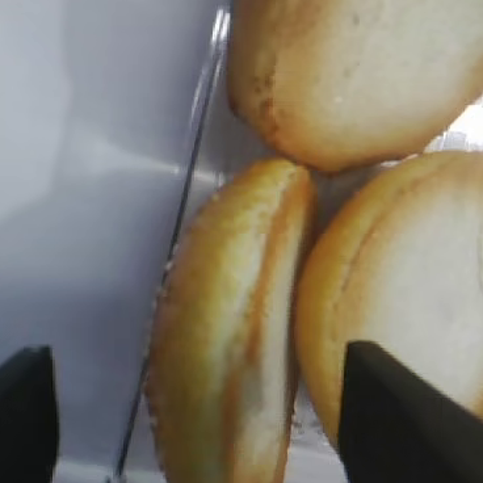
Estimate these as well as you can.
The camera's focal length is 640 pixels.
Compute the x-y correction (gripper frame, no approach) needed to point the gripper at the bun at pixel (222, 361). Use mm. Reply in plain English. 5 millimeters right and 6 millimeters up in the end effector's frame.
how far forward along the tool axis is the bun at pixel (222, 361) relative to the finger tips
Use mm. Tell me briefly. I'd say 9 millimeters.
